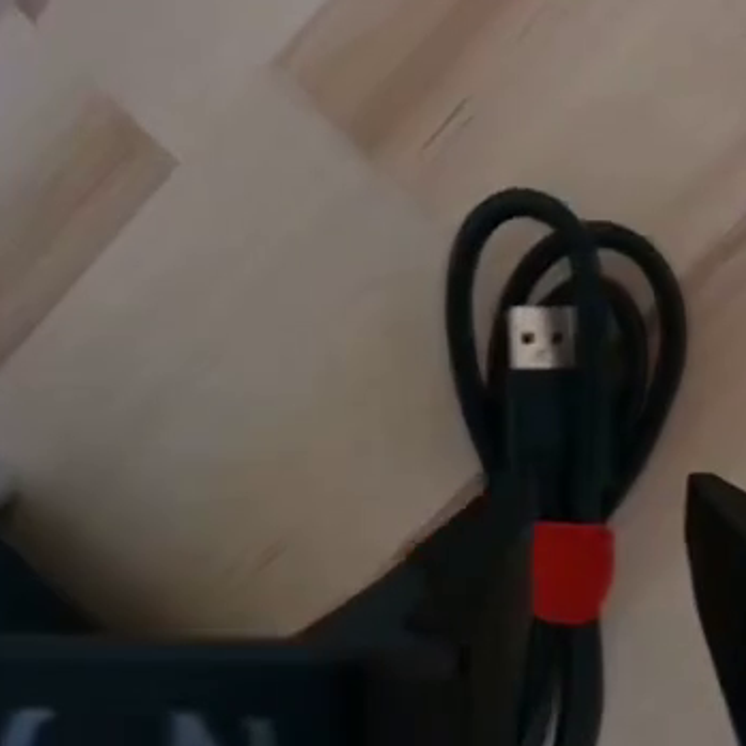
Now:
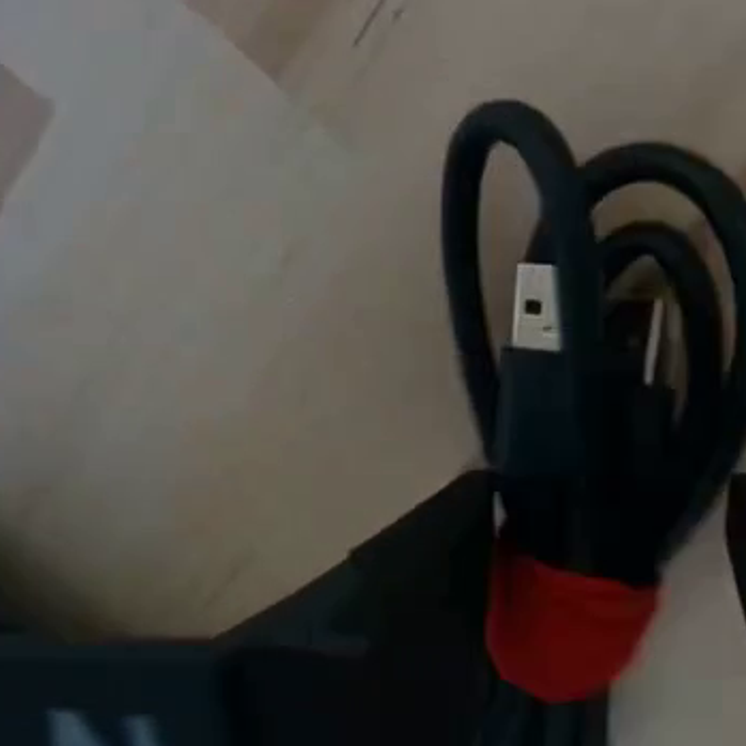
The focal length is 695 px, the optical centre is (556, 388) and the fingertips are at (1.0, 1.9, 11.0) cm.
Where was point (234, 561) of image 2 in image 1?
[267, 548]
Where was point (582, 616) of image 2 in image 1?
[572, 552]
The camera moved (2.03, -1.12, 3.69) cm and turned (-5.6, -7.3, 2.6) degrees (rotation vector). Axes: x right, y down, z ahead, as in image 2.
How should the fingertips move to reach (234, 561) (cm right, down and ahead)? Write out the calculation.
Match in image 1: (267, 548)
Lens distortion: small
With the camera's turn undone = (267, 548) rotated by (5.6, 7.3, -2.6) degrees = (376, 483)
Disparity in x = 376 - 234 = 142 px
Pixels from centre = 376 - 556 = -180 px
Depth = (focal length × move right - pixels from centre × move ahead) / disparity = (695 × 2.03 - (-180) × 3.69) / 142 = (1410.85 - (-664.2)) / 142 = 2075.05 / 142 = 14.6 cm
Right of the camera = (x - centre x) × depth / focal length = (234 - 556) × 14.6 / 695 = -6.8 cm
Down from the camera = (y - centre y) × depth / focal length = (561 - 388) × 14.6 / 695 = 3.6 cm
From the fingertips = (right, down, depth) - fingertips = (-6.8, 3.6, 14.6) - (1.0, 1.9, 11.0) = (-7.8, 1.7, 3.6) cm
Between the fingers? no
